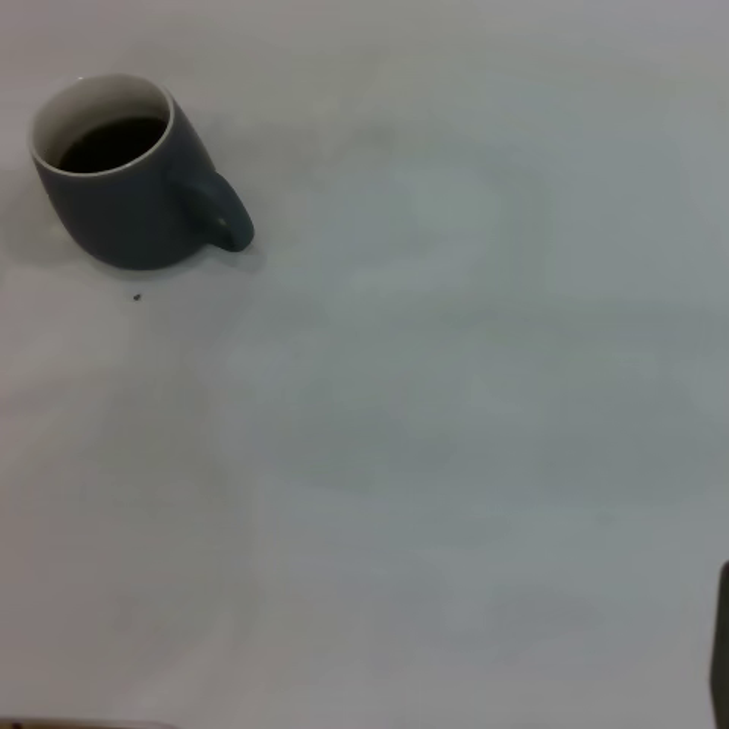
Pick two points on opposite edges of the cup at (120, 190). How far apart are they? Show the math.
Real span: about 9.8 cm
Opposite edges: (64, 227), (199, 140)
Span in the image = sqrt((199 - 64)^2 + (227 - 140)^2) = 161 px
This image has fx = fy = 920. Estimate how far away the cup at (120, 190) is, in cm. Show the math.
Distance from the camera = focal length * real span / span in the image = 920 * 9.8 / 161 = 56.0 cm
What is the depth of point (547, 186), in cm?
60.9
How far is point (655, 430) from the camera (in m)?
0.523
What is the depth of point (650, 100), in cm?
64.4
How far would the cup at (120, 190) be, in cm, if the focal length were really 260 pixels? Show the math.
Distance from the camera = focal length * real span / span in the image = 260 * 9.8 / 161 = 15.8 cm
